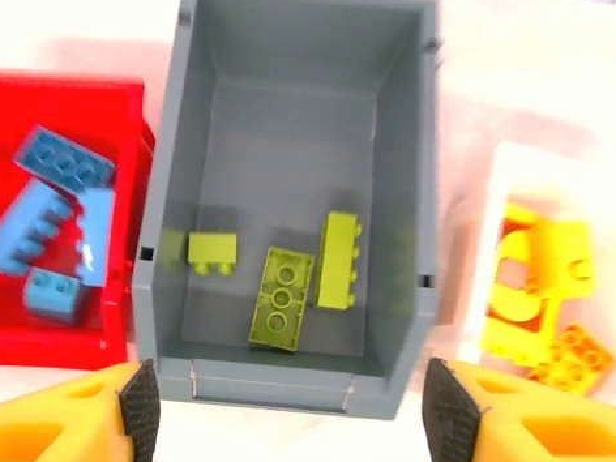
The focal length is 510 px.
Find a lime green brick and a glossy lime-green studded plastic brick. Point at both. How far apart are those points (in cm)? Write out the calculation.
Lime green brick: at (212, 248), depth ~ 34.0 cm
Glossy lime-green studded plastic brick: at (286, 274), depth ~ 35.4 cm
Difference in the image plane ~ 5.3 cm
Depth difference = 35.4 - 34.0 = 1.4 cm
Total distance = sqrt(difference in the image plane**2 + depth difference**2) = sqrt(5.3**2 + 1.4**2) = 5.5 cm
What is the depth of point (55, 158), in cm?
35.9
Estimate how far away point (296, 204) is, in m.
0.384
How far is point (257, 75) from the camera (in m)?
0.399
